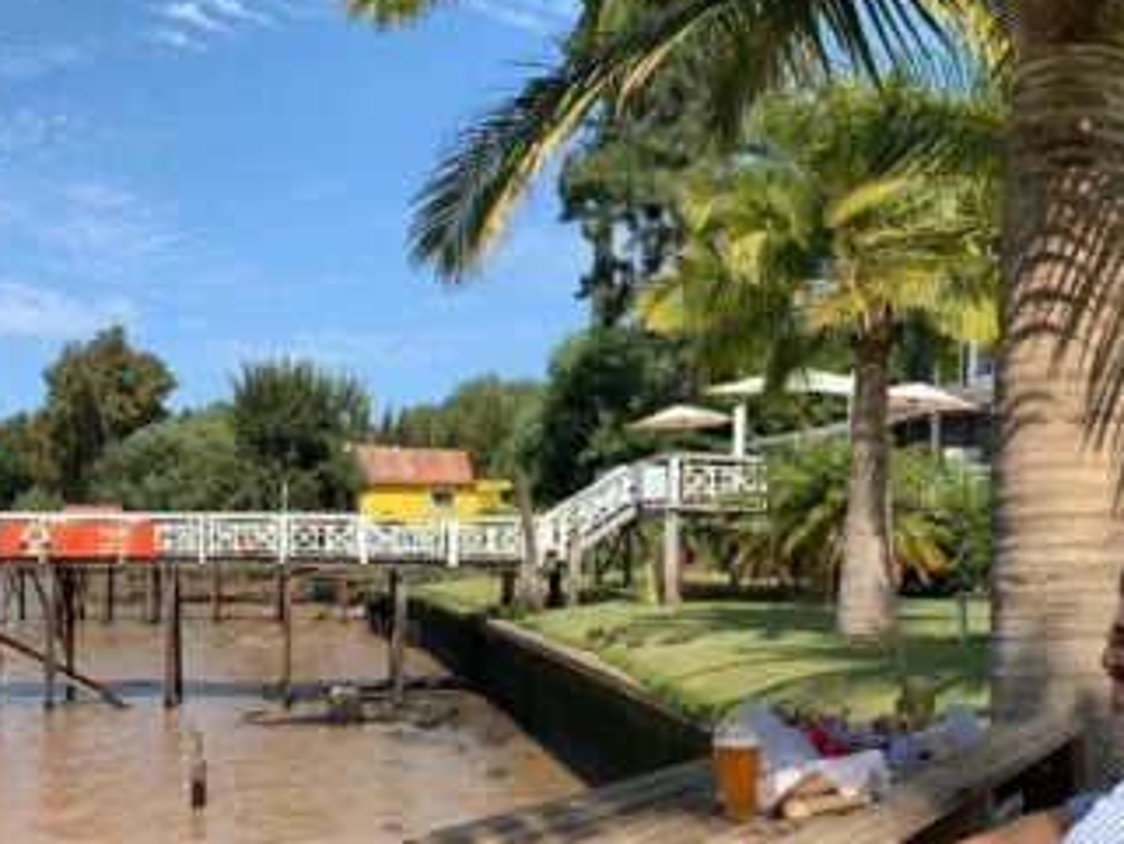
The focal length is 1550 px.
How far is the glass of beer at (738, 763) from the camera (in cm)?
327.3
